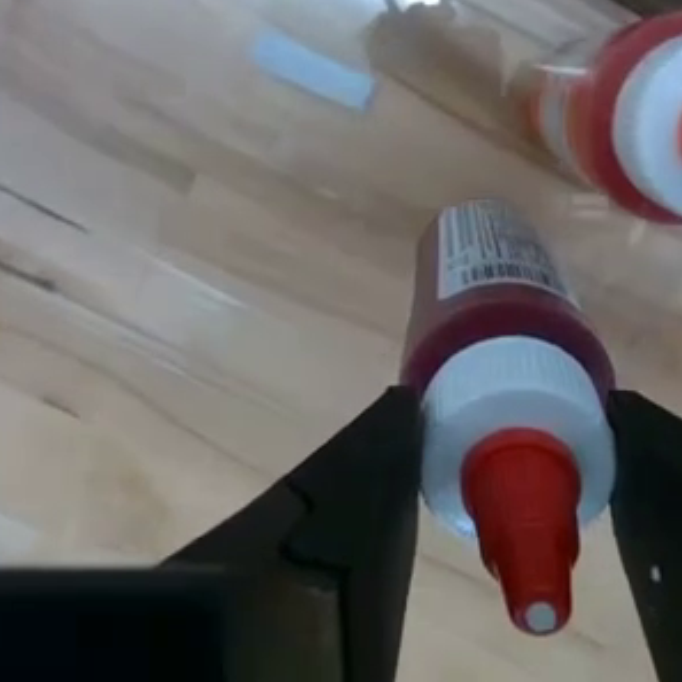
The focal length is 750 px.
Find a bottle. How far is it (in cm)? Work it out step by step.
Position in the image: (506, 366)
Endpoints: (426, 420), (603, 415)
Apparent span = sqrt((603 - 426)^2 + (420 - 415)^2) = 177 px
True span ≈ 2.3 cm
Distance from the camera = focal length * true span / apparent span = 750 * 2.3 / 177 = 9.7 cm
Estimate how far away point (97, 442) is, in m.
0.230
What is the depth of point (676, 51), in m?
0.104
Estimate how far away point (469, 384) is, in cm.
9.9
